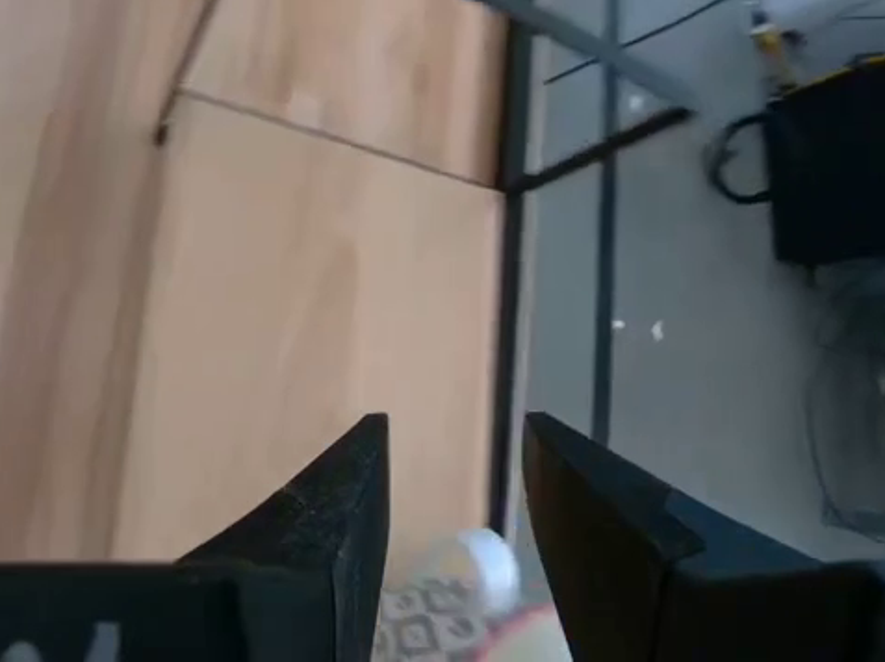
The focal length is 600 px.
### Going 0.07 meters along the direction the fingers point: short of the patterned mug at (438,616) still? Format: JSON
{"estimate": true}

